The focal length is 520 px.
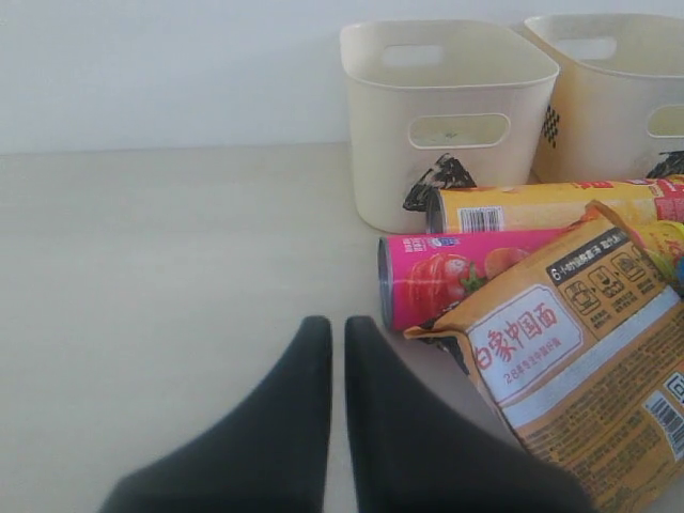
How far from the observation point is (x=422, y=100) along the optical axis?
1.328 feet

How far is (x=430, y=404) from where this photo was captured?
7.8 cm

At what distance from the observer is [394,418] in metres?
0.073

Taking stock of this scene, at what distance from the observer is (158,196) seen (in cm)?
58.7

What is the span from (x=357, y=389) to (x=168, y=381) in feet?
1.003

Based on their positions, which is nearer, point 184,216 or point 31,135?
point 184,216

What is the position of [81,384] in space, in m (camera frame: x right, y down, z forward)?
(-0.174, 0.102, 0.359)

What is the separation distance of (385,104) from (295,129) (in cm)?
29.7

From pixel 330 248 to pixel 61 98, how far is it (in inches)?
16.63

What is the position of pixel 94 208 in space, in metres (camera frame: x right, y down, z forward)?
(-0.261, -0.025, 0.564)

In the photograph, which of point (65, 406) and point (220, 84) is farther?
point (220, 84)

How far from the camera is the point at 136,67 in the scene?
25.37 inches

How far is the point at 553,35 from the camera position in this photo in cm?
60.7

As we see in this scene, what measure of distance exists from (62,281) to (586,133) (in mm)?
463

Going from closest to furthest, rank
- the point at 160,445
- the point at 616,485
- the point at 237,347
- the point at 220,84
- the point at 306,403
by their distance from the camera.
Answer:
1. the point at 306,403
2. the point at 616,485
3. the point at 160,445
4. the point at 237,347
5. the point at 220,84

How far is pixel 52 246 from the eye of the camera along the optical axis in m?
0.502

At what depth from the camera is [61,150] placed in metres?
0.703

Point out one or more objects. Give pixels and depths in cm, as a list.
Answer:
- pink tube (471, 274): 33.5 cm
